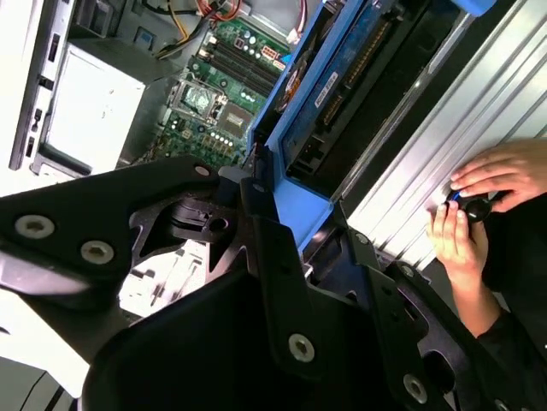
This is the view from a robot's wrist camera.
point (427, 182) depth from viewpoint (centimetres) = 55.1
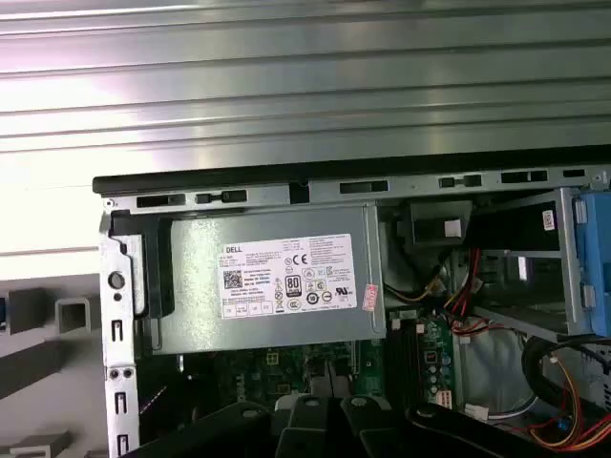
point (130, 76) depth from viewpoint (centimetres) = 37.9
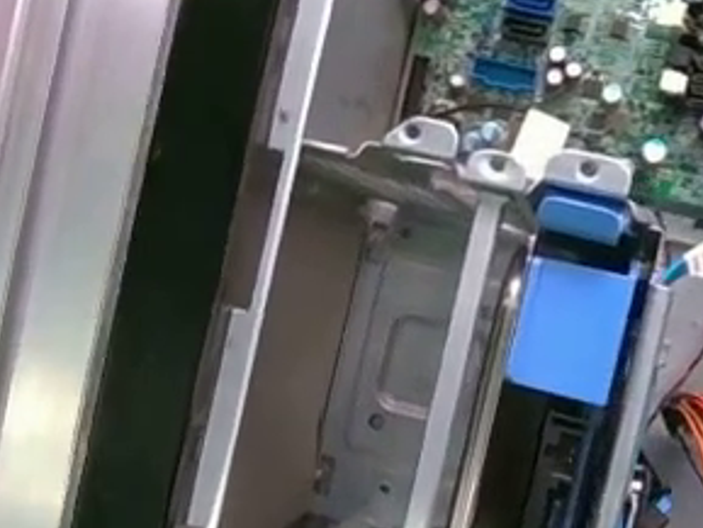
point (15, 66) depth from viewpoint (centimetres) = 40.3
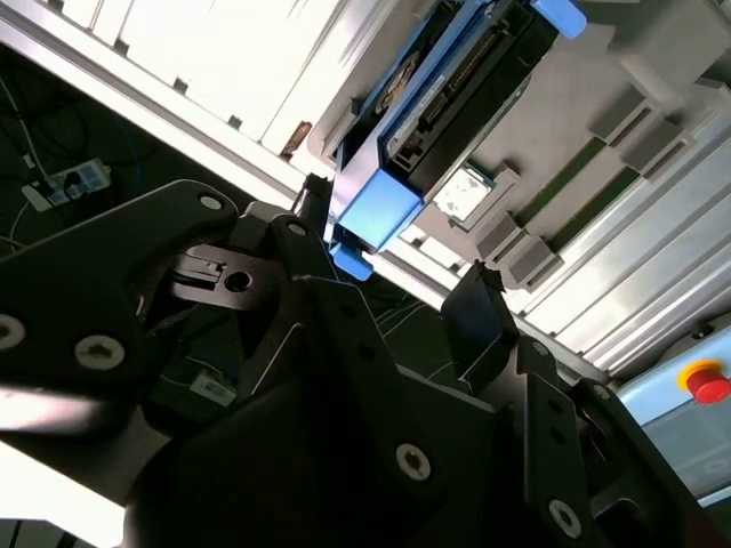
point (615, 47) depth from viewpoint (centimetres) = 15.8
